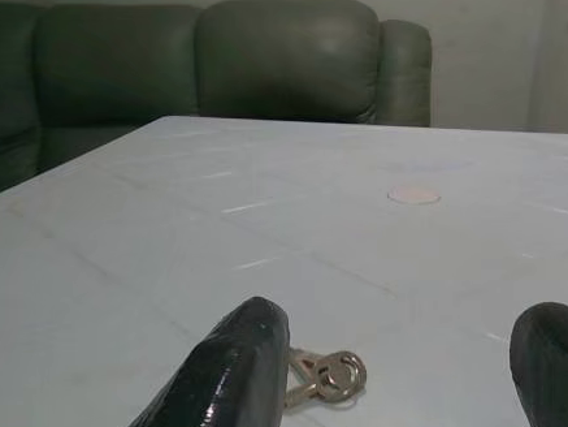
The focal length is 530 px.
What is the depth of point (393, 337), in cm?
28.5
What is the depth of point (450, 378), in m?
0.25
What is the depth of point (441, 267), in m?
0.37
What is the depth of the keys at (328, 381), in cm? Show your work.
Physical size ~ 3.2 cm
Endpoints: (297, 380), (364, 383)
Size in the image = sqrt((364 - 297)**2 + (383 - 380)**2) = 67 px
Distance = focal length * physical size / size in the image = 530 * 3.2 / 67 = 25.3 cm
